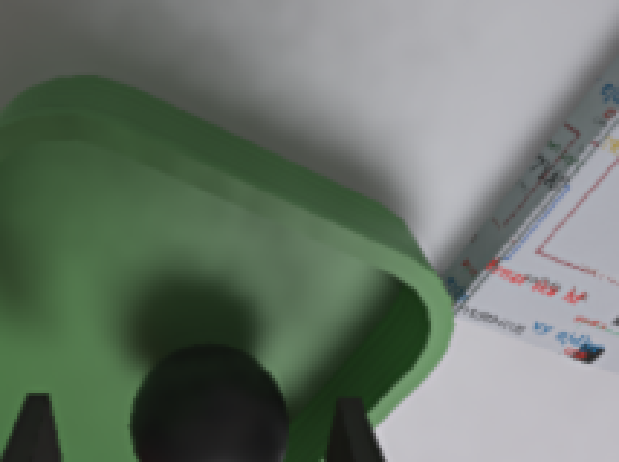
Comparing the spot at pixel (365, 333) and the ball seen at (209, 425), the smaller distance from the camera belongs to the ball seen at (209, 425).
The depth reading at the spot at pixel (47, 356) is 6 inches.
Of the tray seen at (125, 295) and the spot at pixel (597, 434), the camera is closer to the tray seen at (125, 295).
